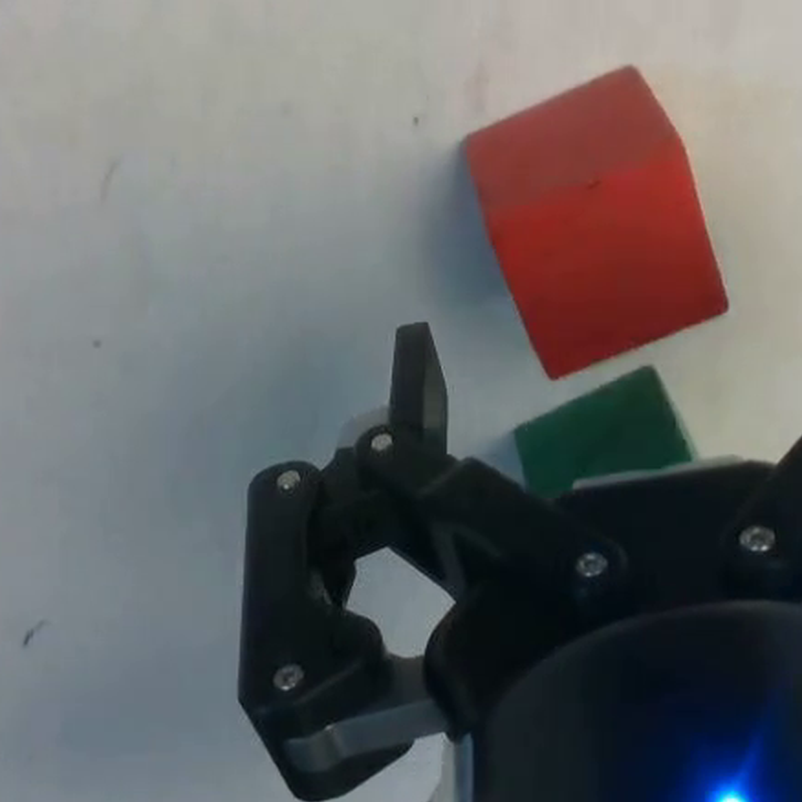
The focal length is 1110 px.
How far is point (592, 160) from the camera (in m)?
0.258
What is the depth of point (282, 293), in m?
0.316
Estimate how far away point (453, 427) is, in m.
0.351
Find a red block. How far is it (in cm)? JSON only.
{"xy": [596, 220], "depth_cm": 25.5}
